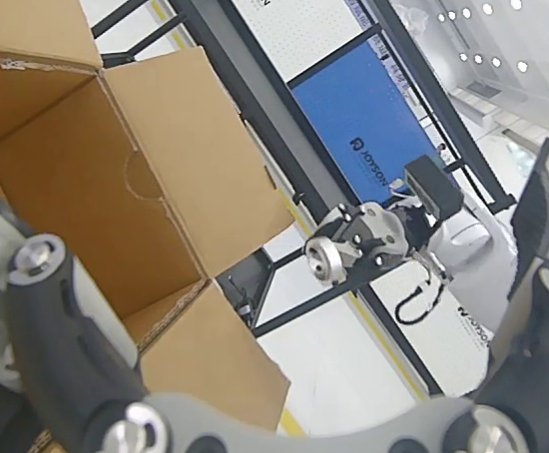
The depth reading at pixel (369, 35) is 109 in.
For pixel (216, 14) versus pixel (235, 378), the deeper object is pixel (216, 14).
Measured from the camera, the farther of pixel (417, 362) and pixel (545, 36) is pixel (545, 36).
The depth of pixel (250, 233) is 20 in.
